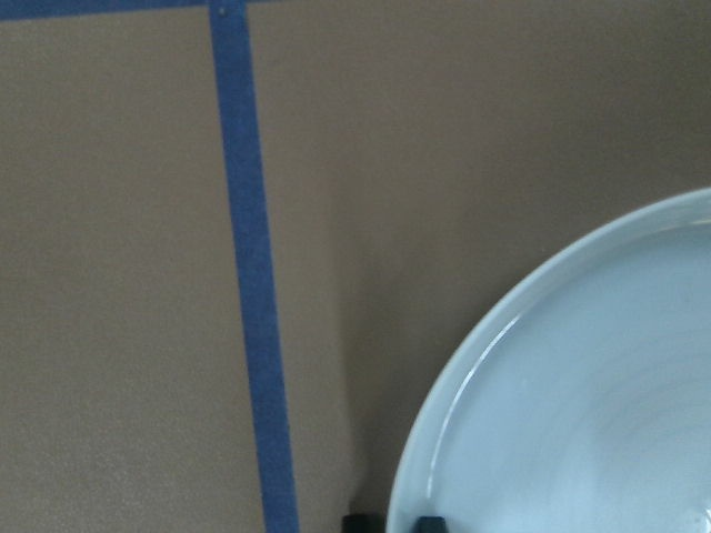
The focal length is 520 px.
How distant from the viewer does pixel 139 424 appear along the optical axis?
0.158 meters

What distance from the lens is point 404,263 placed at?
154 mm

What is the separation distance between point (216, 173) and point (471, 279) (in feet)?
0.263

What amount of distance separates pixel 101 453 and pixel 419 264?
112 millimetres

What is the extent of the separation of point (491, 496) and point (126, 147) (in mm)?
147

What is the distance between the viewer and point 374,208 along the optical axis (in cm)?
15.2

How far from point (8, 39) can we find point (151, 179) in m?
0.053

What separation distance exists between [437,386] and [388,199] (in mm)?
58

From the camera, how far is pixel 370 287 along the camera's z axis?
0.507 ft

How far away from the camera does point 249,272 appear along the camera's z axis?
15.3cm

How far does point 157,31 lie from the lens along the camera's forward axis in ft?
0.472

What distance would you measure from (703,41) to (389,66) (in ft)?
0.295

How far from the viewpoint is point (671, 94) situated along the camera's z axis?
5.90 inches

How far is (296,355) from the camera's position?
0.157m

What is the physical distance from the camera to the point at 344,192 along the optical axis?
15.1 centimetres

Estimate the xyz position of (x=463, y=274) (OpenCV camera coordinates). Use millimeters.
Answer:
(32, 0, 155)

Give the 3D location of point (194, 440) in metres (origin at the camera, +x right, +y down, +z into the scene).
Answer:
(-0.049, 0.050, 0.159)

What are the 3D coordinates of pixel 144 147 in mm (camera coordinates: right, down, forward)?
(-59, -36, 148)
